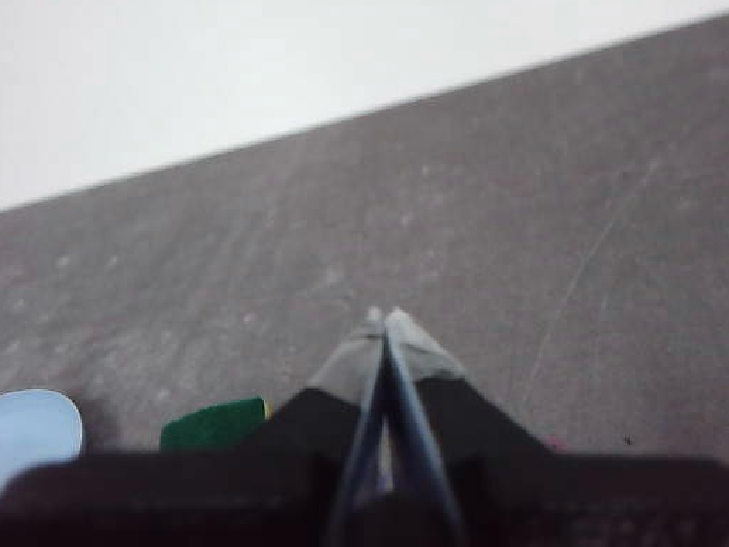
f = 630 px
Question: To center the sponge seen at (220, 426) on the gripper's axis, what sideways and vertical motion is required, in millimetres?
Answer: Shift 98 millimetres left and 187 millimetres down.

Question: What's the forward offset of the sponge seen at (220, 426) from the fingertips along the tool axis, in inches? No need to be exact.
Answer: Around 8 inches forward.

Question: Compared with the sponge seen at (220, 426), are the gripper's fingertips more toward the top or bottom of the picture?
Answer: The gripper's fingertips are nearer the top of the picture than the sponge seen at (220, 426).

